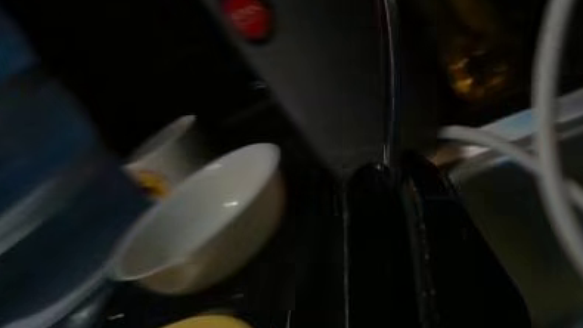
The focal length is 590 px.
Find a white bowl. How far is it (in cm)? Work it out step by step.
Location: (189, 256)
Edge pixels: (140, 284), (278, 168)
Span in the image = sqrt((278 - 140)**2 + (284 - 168)**2) = 180 px
Real span ~ 12.9 cm
Distance = focal length * real span / span in the image = 590 * 12.9 / 180 = 42.3 cm
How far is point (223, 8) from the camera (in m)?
0.423
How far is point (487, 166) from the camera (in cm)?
43.6
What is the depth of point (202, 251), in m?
0.409
